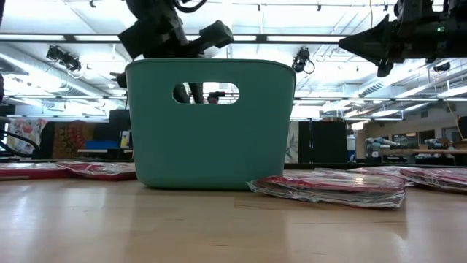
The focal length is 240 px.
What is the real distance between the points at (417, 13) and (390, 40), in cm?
6.0
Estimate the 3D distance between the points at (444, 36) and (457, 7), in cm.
6.5
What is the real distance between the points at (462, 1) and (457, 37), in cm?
6.1
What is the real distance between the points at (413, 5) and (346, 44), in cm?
11.2
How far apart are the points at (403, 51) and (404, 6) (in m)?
0.081
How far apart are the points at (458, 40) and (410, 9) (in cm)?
10.4
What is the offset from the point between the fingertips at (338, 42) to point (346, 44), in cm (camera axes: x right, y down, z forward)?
0.7, 0.9, -1.4
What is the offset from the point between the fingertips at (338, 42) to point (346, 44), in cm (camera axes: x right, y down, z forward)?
0.8, 0.8, -1.5
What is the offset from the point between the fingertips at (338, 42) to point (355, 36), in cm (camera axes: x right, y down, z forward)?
1.9, -0.3, -2.2
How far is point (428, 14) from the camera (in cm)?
36.1
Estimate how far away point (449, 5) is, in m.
0.375
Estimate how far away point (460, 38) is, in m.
0.344
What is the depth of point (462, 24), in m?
0.343
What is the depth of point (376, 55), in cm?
41.2
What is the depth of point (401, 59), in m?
0.399
